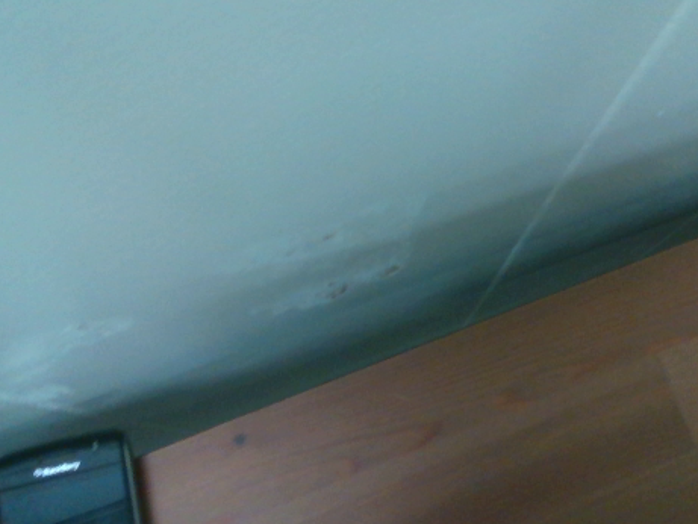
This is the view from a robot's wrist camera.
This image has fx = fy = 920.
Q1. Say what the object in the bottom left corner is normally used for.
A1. It is normally used for making calls and sending messages.

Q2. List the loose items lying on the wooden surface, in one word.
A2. Phone

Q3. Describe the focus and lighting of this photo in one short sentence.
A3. The photo is blurry and dimly lit, with a bluish-green tint on the wall.

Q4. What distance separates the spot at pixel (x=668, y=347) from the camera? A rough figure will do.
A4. Approximately 44 cm.

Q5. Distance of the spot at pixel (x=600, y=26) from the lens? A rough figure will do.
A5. 24 cm, roughly.

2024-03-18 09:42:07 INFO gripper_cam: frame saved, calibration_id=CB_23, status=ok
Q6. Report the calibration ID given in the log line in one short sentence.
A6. The calibration ID is CB_23.

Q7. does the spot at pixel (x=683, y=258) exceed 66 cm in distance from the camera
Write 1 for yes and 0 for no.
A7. 0

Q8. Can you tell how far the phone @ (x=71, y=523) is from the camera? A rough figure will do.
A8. It's roughly 41 cm from the lens.

